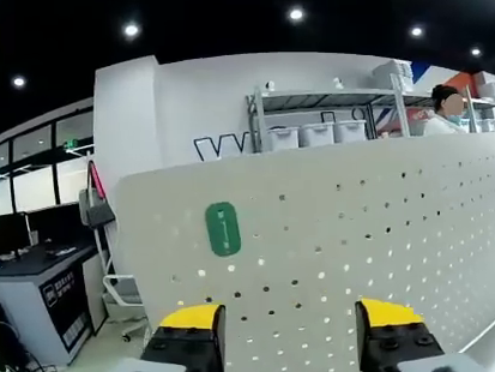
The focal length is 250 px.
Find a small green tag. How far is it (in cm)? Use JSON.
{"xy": [222, 222], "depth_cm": 20.1}
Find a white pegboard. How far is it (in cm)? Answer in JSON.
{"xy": [421, 222], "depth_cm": 25.0}
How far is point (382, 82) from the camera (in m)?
2.681
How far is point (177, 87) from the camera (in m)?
2.443
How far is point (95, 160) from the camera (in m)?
1.969
